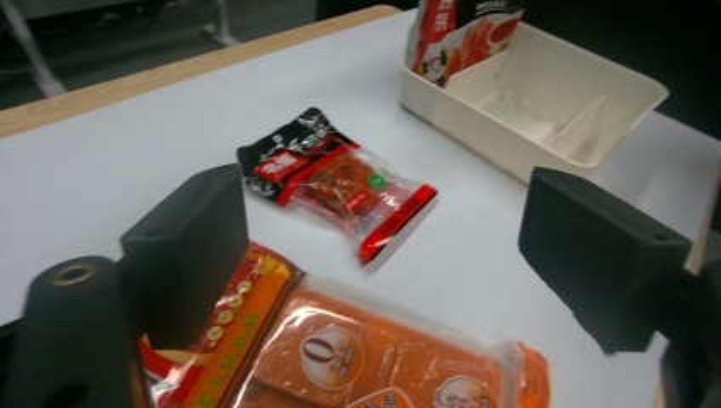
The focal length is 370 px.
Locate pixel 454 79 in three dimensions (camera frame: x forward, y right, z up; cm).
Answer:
(40.1, 10.3, 13.7)

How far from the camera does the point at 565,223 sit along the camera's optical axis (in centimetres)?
7.8

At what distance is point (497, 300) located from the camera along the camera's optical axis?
27.6 cm

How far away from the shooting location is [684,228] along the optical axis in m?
0.359

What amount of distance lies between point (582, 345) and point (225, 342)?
0.241 meters

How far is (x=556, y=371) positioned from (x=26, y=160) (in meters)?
0.440

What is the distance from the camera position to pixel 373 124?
406 mm

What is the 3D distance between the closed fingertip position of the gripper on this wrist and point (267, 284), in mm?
163

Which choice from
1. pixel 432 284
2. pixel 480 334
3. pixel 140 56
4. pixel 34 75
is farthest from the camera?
pixel 140 56

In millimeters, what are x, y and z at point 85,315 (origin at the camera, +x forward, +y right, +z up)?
(54, -41, -16)

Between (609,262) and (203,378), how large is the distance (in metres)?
0.206

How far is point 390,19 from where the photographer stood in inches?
24.62

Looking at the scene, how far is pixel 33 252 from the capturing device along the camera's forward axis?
9.87 inches

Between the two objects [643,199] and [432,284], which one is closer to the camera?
[432,284]

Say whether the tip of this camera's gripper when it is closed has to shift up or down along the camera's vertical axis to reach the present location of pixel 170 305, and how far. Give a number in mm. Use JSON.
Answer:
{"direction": "down", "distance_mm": 24}

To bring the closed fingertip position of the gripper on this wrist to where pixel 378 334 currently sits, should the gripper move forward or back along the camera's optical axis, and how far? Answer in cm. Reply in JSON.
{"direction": "forward", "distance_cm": 12.1}

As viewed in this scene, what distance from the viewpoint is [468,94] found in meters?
0.441

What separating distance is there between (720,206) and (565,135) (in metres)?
0.212

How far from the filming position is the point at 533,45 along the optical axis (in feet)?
1.384

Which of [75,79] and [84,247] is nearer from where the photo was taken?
[84,247]

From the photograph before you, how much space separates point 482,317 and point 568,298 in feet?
0.647

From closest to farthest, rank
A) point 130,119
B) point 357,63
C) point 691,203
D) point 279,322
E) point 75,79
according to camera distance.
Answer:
point 279,322
point 130,119
point 691,203
point 357,63
point 75,79

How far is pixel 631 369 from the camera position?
9.94 inches

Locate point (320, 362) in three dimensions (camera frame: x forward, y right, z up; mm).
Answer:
(209, -23, -90)

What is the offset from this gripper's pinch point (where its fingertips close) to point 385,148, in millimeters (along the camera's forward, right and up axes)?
(273, 21, 53)

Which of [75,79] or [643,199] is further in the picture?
[75,79]

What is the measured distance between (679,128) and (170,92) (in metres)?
0.645
